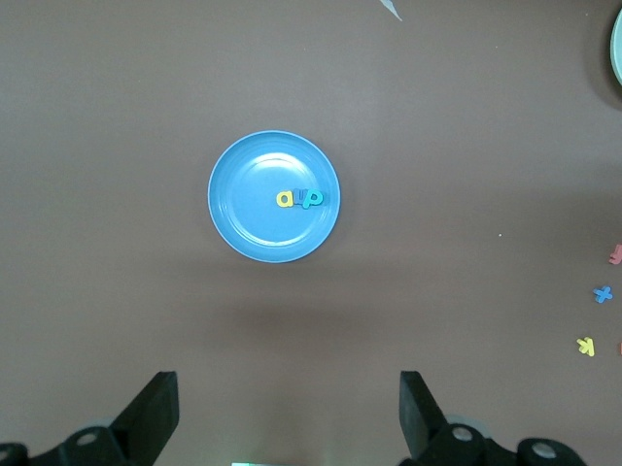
In the end effector's own frame, reaching the blue plate at column 273, row 188 takes a move of five centimetres left, ten centimetres up and forty-two centimetres forward.
